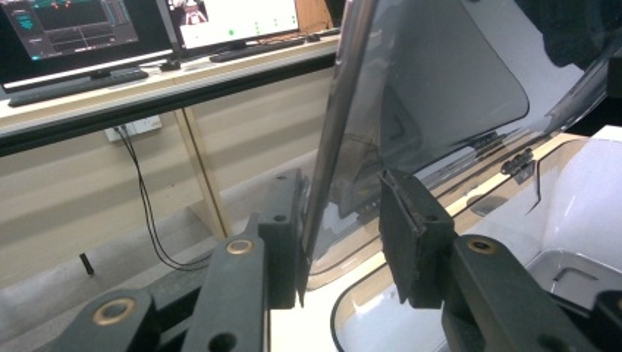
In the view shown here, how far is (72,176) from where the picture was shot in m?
1.015

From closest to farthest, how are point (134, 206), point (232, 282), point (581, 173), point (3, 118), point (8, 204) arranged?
point (232, 282)
point (581, 173)
point (3, 118)
point (8, 204)
point (134, 206)

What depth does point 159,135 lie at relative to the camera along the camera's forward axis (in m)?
1.134

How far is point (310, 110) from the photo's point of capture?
4.935ft

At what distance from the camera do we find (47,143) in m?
0.678

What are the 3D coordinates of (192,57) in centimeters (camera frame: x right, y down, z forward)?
(-53.3, -53.3, 142.3)

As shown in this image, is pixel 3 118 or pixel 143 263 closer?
pixel 3 118

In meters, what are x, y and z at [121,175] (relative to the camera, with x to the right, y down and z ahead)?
(-0.656, -0.004, 1.090)

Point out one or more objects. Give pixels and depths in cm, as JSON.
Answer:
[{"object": "keyboard", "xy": [69, 84], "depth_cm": 121.3}]

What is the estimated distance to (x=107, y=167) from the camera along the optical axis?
1.062 metres

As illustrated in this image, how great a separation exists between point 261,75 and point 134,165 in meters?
0.562

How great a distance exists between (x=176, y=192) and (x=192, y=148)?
7.21 inches

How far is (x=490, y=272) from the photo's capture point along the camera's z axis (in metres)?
0.062

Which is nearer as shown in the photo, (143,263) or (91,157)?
(91,157)

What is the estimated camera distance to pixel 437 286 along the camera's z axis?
79 mm

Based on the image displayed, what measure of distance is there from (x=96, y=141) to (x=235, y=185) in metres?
0.550

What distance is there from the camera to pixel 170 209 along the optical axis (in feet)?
4.077

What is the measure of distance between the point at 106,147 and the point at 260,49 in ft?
2.449
